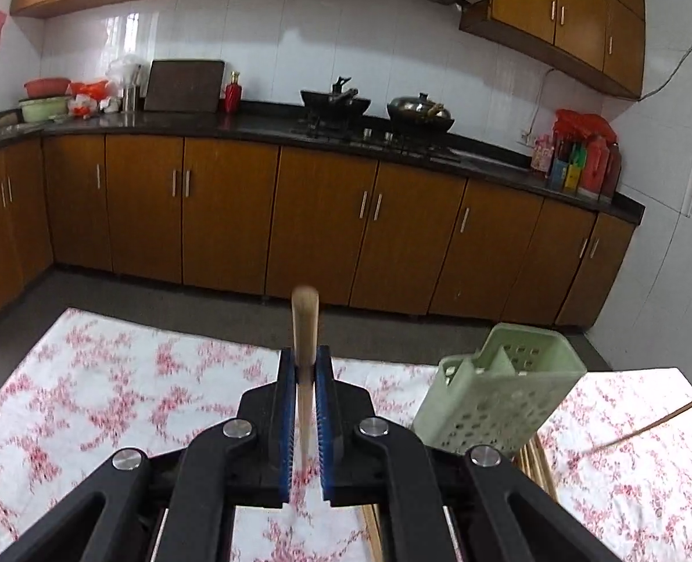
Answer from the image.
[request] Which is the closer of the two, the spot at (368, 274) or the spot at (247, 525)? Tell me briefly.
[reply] The spot at (247, 525), by the look of it.
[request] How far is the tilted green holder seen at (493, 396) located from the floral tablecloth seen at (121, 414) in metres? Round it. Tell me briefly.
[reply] Straight line: 0.3m.
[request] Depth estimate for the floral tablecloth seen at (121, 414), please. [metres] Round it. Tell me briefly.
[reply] Looks like 0.3m.
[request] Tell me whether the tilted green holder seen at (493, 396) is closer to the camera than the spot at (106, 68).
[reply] Yes
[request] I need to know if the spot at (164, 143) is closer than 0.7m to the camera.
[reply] No
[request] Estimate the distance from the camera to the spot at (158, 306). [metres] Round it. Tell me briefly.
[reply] Maybe 1.4m.
